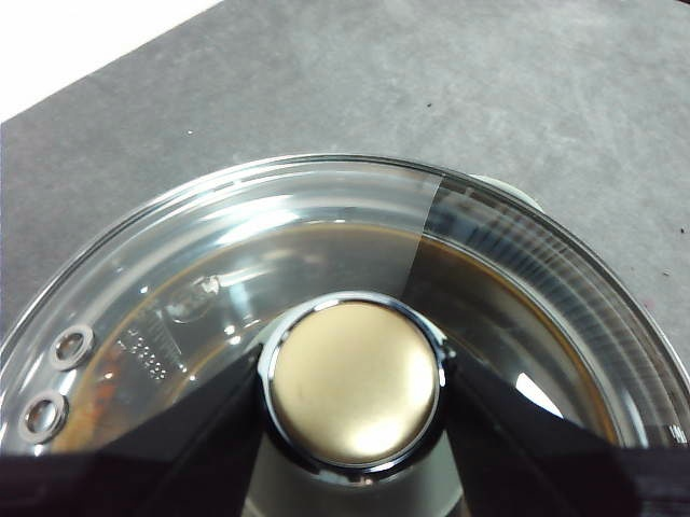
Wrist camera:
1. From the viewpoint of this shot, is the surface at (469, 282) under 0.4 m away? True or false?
True.
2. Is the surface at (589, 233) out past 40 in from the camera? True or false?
False.
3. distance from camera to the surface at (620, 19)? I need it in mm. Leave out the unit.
574
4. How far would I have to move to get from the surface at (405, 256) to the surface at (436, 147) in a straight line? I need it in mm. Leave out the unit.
274
